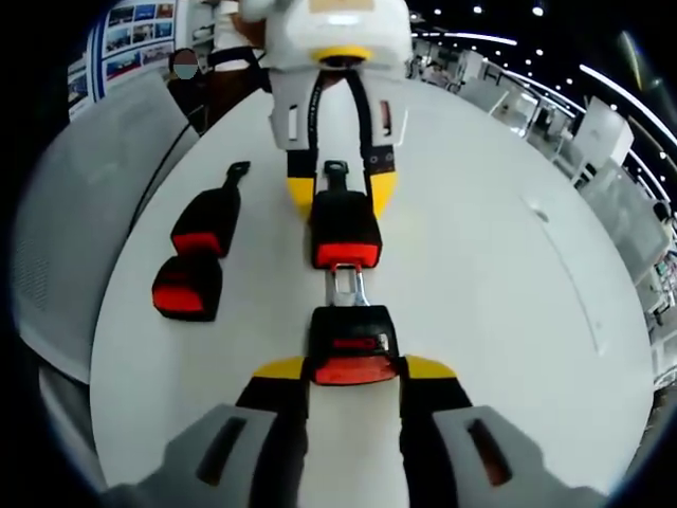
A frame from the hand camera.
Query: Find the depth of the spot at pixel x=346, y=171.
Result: 9.8 inches
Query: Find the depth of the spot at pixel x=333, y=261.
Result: 6.4 inches
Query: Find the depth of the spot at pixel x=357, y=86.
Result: 4.8 inches
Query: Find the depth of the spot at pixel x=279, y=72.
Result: 4.0 inches
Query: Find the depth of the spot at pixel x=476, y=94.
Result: 40.1 inches
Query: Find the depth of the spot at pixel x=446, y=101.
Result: 29.3 inches
